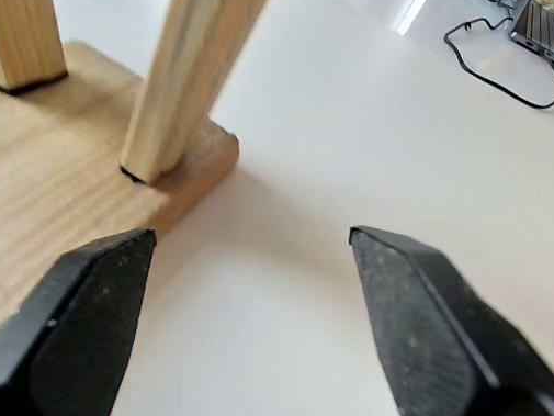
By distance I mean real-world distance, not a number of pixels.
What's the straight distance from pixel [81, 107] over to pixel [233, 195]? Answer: 9.3 cm
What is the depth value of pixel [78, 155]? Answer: 15.7 cm
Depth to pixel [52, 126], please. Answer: 16.2 cm
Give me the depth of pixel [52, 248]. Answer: 12.7 cm
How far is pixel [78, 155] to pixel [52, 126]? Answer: 2.3 cm
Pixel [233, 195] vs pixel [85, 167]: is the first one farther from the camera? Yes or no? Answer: yes
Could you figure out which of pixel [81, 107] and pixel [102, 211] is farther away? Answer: pixel [81, 107]
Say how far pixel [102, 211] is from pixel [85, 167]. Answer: 2.7 cm
